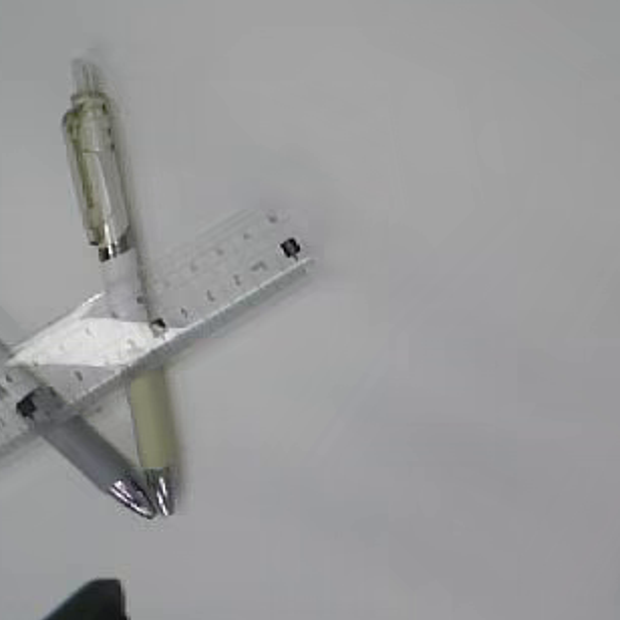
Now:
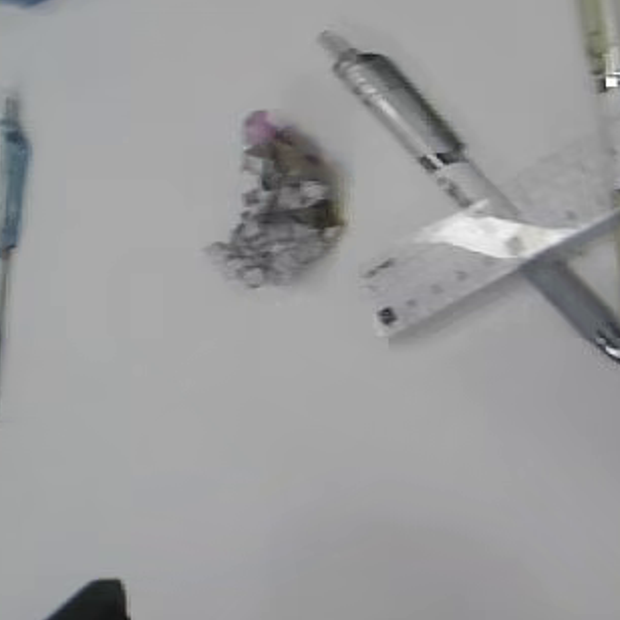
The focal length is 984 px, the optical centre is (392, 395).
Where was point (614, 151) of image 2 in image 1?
[116, 315]
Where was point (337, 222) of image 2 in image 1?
out of view
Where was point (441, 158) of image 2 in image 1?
out of view
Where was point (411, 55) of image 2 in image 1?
out of view
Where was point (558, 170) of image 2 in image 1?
[65, 332]
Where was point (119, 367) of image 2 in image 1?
out of view
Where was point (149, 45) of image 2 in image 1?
out of view
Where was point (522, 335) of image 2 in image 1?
[46, 493]
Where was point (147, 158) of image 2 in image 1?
out of view
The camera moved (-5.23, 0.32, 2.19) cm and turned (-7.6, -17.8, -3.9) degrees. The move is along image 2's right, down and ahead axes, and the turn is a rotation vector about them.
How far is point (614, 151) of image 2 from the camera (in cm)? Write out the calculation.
Same point in image 1: (116, 315)
Lens distortion: small
Corrected for the turn = (116, 315) rotated by (7.6, 17.8, 3.9) degrees = (437, 178)
Shift in x = 437 - 614 = -177 px
Pixels from centre = 437 - 392 = 45 px
Depth = (focal length * move right - pixels from centre * move ahead) / shift = (984 * (-5.23) - 45 * 2.19) / (-177) = (-5146.32 - 98.55) / (-177) = -5244.87 / (-177) = 29.6 cm
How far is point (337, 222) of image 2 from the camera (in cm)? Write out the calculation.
Same point in image 1: out of view, so can't triangulate
Depth by eye: about 34.5 cm
